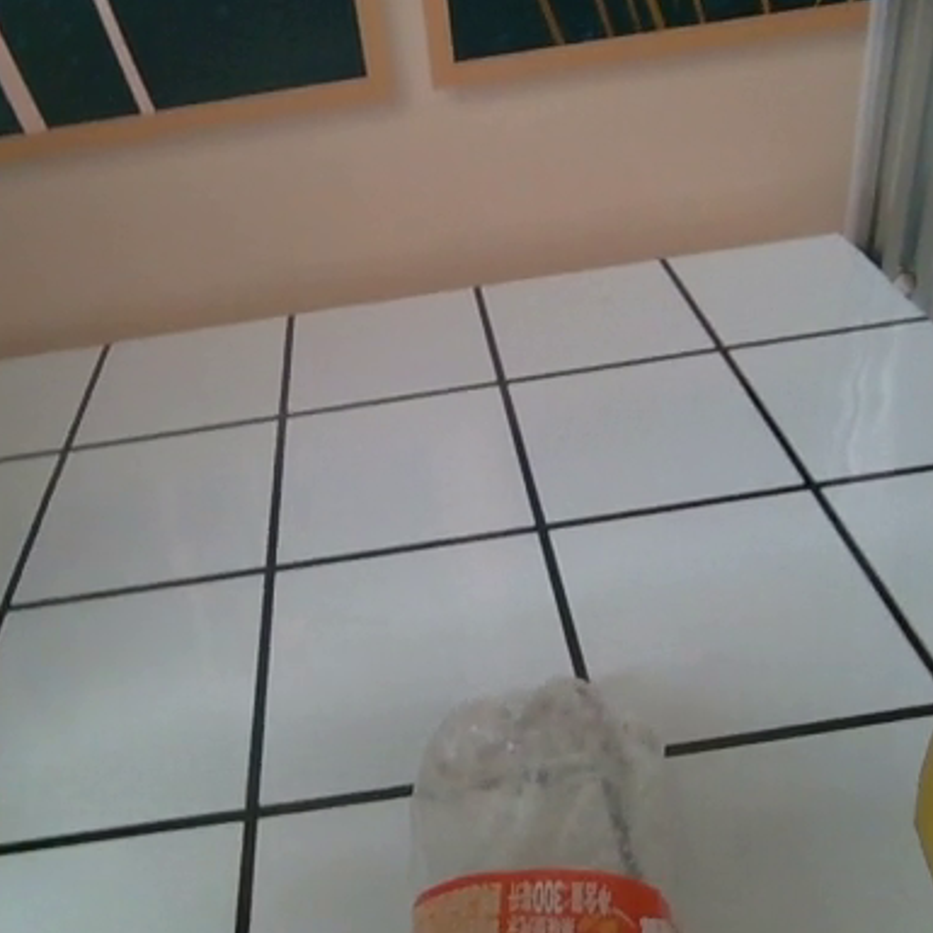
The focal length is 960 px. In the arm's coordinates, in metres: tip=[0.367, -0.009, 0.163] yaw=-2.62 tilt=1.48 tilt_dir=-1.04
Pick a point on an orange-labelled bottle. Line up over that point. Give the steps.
Orange-labelled bottle: at (539, 854)
Going straight down, the gripper lands: below the image
Error right in the image ≈ 0.006 m
Error up in the image ≈ 0.055 m
Image right, in the arm's axes = (cos(yaw), sin(yaw)) = (cos(-2.62), sin(-2.62)) = (-0.867, -0.498)
Image up, in the arm's axes = (-sin(yaw), cos(yaw)) = (0.498, -0.867)
Move = error right × image right + error up × image up = 0.006 × (-0.867, -0.498) + 0.055 × (0.498, -0.867) = (0.022, -0.051) m
Target = tip + move = (0.367, -0.009) + (0.022, -0.051) = (0.389, -0.060) m
Distance to move = √(0.022² + (-0.051)²) = 0.056 m
Lined up before the move (within 0.02 m)? 0.056 ≥ 0.02, so no
